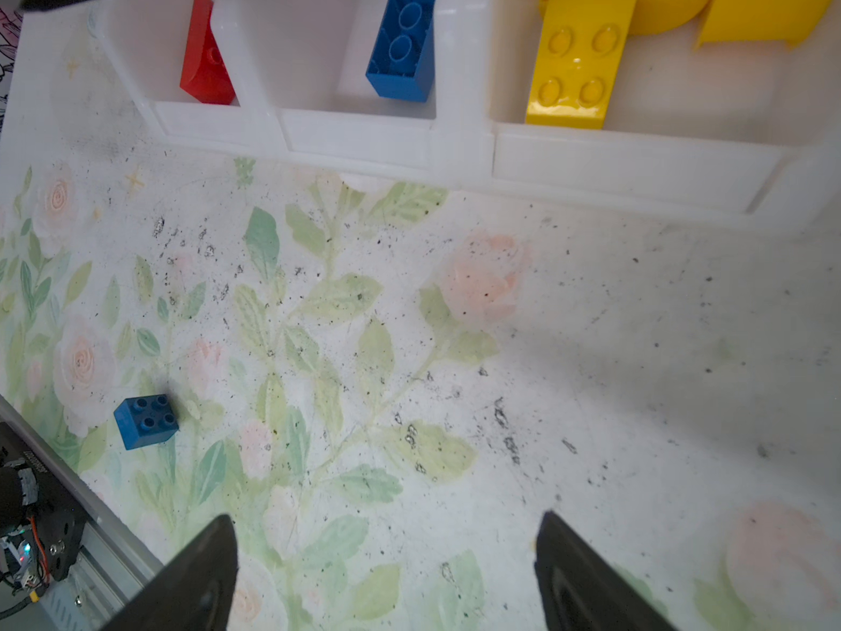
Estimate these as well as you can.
Input: Is the target, the yellow lego at pixel (586,24), left or right of where the fingers are? Return JSON.
Output: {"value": "right"}
Input: what sideways move puts the gripper in line with the blue brick at pixel (147,422) in m? Return JSON. Positive means right.
Output: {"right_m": -0.179}
Input: Tell me how much farther the gripper must advance to line up with the yellow lego at pixel (586,24). Answer in m. Return JSON.
Output: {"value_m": 0.113}
